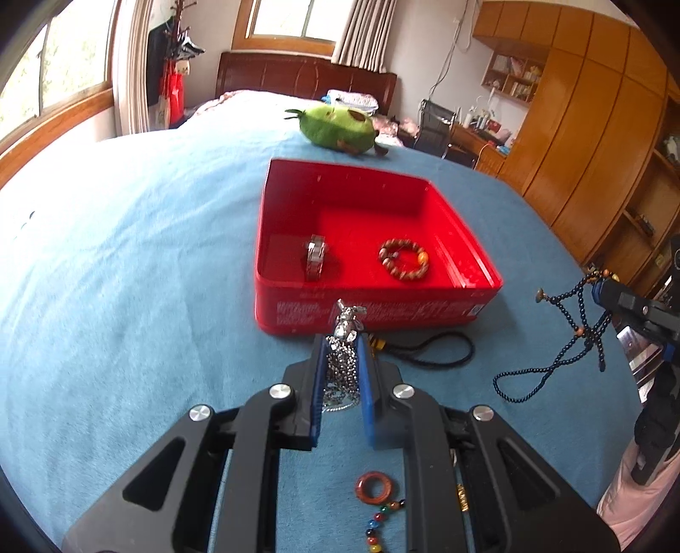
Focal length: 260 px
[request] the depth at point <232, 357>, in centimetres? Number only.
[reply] 20.1
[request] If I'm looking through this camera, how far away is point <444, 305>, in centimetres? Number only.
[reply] 23.9
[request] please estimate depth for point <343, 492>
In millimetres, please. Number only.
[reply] 149
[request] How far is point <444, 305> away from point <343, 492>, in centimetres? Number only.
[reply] 19.0
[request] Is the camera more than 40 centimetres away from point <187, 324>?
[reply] nope
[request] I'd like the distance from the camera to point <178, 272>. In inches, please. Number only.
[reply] 9.6
